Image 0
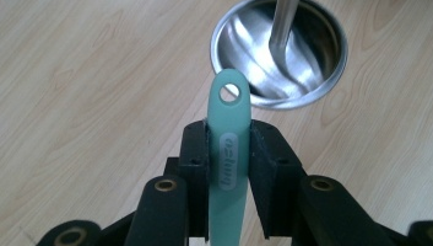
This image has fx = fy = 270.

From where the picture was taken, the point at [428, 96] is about 273 millimeters away.
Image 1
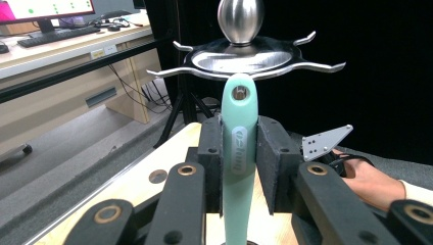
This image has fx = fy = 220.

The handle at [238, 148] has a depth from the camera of 111 millimeters.
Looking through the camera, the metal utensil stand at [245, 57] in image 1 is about 140 millimeters away.
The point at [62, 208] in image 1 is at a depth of 1204 millimeters.
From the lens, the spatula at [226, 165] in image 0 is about 105 millimeters away.
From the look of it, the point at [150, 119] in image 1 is 1885 millimeters from the camera.
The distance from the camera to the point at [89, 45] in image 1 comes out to 1291 millimeters.
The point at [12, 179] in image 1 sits 1393 millimeters from the camera.
